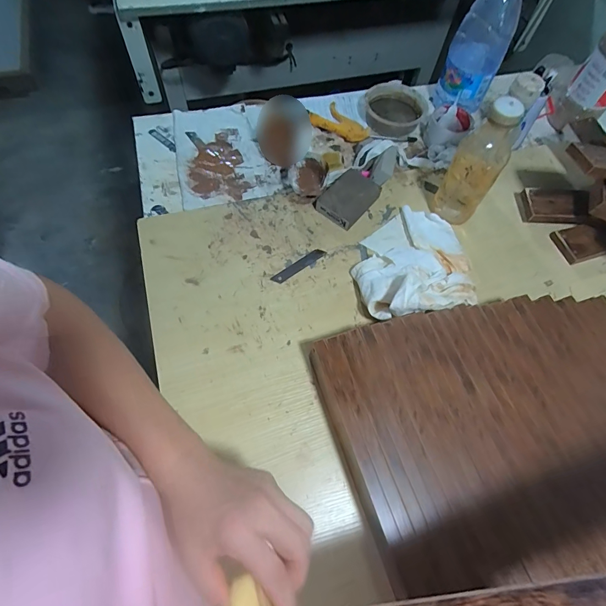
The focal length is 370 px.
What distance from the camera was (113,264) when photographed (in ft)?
5.237

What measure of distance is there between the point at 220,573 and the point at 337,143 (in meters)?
0.706

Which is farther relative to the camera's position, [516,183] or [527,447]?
[516,183]

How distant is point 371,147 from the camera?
68.9 centimetres

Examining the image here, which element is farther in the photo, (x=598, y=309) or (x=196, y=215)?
(x=196, y=215)

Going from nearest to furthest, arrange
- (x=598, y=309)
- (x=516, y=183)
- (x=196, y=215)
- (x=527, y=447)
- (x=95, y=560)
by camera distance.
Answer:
(x=95, y=560) → (x=527, y=447) → (x=598, y=309) → (x=196, y=215) → (x=516, y=183)

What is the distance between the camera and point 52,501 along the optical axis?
0.196 metres

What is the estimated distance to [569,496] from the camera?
0.407 metres

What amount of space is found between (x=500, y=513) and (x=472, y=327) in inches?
8.56

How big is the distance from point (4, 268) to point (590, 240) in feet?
2.643

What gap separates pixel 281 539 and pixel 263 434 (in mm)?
195

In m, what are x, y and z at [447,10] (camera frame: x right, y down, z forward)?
(0.591, -1.199, 1.524)

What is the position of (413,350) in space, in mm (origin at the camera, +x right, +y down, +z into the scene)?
(140, 60, 473)

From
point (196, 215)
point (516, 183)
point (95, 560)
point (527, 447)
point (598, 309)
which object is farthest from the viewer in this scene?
point (516, 183)

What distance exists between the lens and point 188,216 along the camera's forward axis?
0.618m

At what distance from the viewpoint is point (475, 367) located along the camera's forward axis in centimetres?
47.3

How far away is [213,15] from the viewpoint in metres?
0.912

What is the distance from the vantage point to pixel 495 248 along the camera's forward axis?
632 millimetres

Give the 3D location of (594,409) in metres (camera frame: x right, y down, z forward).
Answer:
(0.358, 0.131, 0.456)

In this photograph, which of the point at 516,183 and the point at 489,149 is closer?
the point at 489,149

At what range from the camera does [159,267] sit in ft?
1.889

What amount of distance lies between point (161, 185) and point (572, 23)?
1428 mm

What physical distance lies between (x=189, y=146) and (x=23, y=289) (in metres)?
0.486
